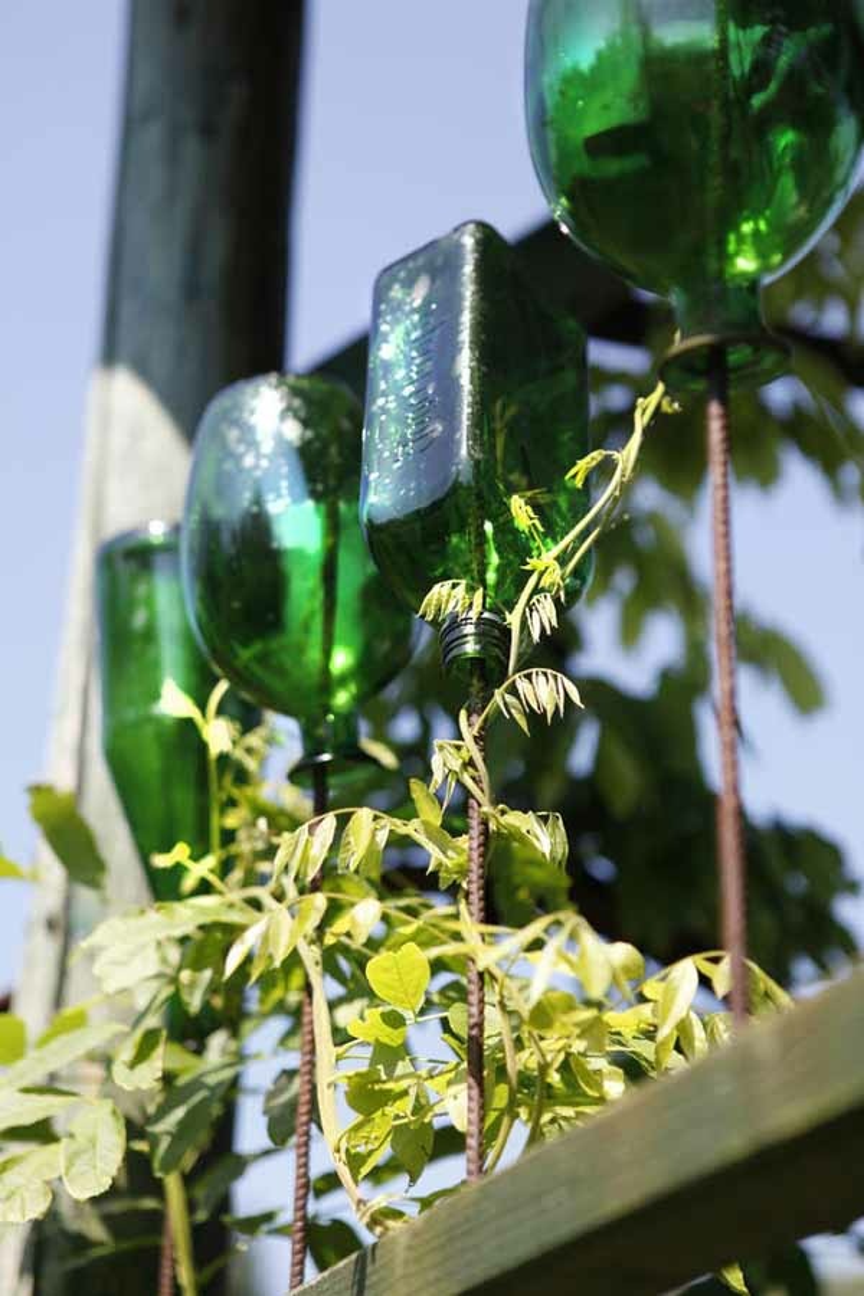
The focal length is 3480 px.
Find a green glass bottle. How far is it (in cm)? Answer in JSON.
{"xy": [468, 425], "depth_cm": 167.2}
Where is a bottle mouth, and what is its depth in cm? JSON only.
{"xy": [738, 353], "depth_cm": 151.1}
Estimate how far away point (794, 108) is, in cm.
155.4
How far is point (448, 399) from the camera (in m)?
1.690
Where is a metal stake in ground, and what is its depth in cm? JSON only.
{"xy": [725, 687], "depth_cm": 138.9}
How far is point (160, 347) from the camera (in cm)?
246.4
